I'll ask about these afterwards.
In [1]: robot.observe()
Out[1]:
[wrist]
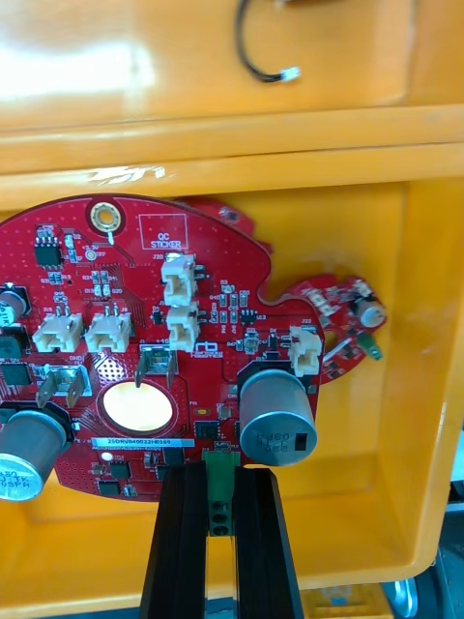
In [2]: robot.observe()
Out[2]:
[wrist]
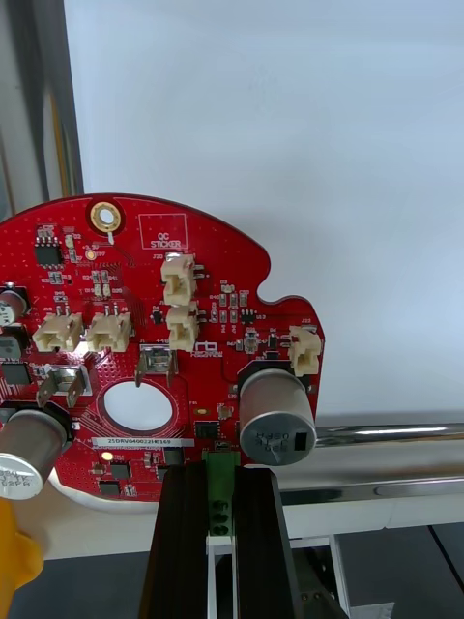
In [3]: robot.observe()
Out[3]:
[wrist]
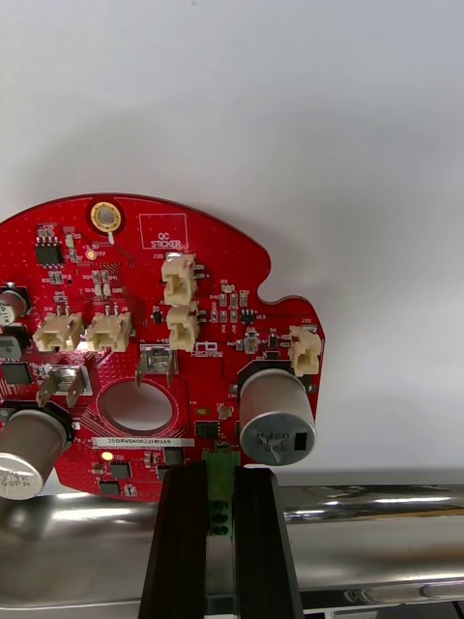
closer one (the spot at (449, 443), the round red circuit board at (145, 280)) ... the round red circuit board at (145, 280)
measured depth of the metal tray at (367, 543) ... 0.135m
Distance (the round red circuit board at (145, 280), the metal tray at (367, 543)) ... 0.124m
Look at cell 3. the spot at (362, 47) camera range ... 0.086m
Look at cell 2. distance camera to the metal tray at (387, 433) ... 0.212m
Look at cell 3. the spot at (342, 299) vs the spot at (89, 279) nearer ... the spot at (89, 279)
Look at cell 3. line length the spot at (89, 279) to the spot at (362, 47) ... 0.083m
